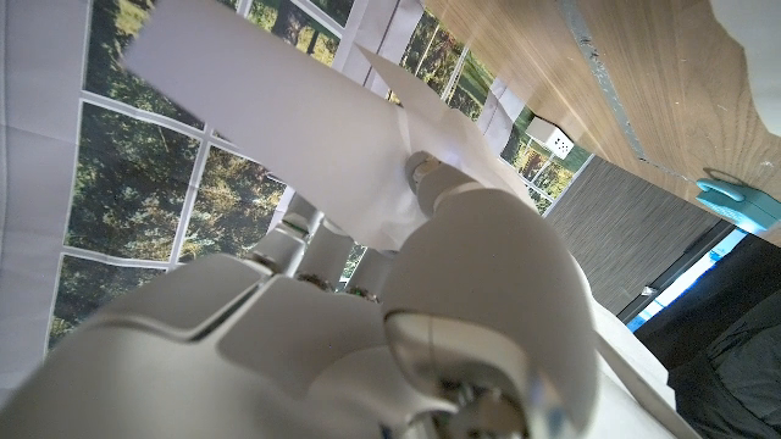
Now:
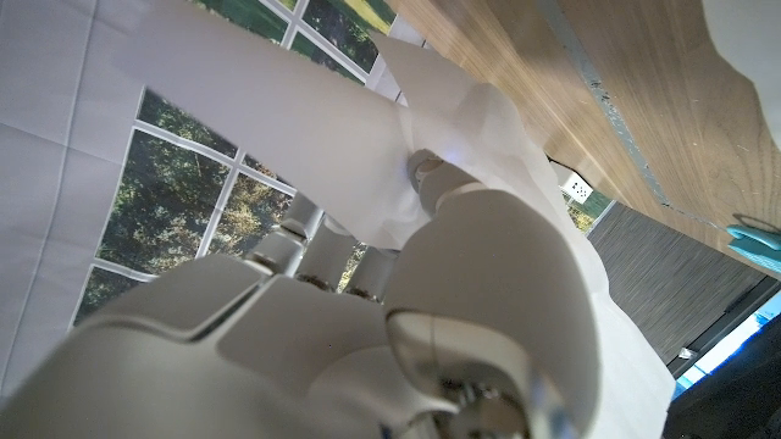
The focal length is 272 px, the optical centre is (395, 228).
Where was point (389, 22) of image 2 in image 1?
out of view
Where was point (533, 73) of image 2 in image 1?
[521, 27]
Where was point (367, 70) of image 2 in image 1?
[342, 23]
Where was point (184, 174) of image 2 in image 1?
[150, 151]
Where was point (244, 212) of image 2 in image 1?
[222, 188]
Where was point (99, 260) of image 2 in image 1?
[69, 248]
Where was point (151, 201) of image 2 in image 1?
[117, 182]
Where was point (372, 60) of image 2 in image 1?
[347, 12]
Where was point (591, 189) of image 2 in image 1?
[572, 144]
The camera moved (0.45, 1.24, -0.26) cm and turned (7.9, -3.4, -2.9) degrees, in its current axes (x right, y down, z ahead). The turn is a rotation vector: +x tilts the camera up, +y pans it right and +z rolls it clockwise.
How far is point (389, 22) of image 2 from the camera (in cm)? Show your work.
Same point in image 1: out of view, so can't triangulate
Depth ≈ 39.8 cm
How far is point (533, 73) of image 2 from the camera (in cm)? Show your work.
Same point in image 1: (521, 27)
Lens distortion: small, but non-square pixels can throw off triangulation
Depth ≈ 31.2 cm
